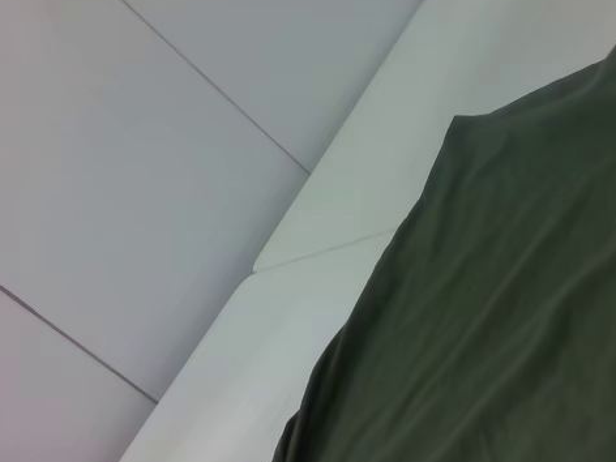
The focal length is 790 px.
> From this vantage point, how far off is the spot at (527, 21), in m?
0.852 metres
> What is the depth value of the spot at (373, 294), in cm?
66.8 centimetres
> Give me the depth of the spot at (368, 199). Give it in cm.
87.3 centimetres
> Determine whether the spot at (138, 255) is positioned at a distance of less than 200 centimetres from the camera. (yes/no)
yes
